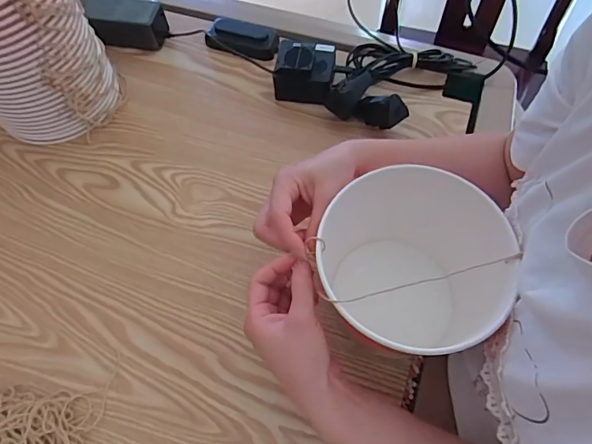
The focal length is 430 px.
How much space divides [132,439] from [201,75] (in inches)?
18.71

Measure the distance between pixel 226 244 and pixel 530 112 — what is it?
0.337 metres

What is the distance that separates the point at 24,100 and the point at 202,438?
0.434 metres

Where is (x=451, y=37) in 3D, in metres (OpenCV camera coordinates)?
(0.402, -0.478, 1.125)

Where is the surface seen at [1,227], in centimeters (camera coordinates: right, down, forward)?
(-35.3, 0.7, 52.1)

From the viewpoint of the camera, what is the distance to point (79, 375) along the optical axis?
444 mm

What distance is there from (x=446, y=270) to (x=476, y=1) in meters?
0.876

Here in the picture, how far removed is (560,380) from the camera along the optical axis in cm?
25.6

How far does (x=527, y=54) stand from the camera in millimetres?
1136

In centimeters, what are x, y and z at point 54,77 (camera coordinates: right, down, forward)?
(-27.7, -16.6, 49.8)

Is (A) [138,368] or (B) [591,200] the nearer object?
(B) [591,200]

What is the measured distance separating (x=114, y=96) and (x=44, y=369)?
362 mm

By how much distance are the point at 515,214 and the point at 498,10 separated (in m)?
0.925

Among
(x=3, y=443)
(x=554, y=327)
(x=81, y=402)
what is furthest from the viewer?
(x=81, y=402)

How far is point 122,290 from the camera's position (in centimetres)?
48.4

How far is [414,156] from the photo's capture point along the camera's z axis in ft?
1.458

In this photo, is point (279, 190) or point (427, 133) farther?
point (427, 133)

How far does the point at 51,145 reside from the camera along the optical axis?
0.576m

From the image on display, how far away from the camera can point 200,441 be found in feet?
1.361

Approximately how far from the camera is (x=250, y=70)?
0.628 m

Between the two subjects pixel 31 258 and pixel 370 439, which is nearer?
pixel 370 439

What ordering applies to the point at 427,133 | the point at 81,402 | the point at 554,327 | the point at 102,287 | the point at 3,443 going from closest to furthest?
the point at 554,327
the point at 3,443
the point at 81,402
the point at 102,287
the point at 427,133

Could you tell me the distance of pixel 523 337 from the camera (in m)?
0.313
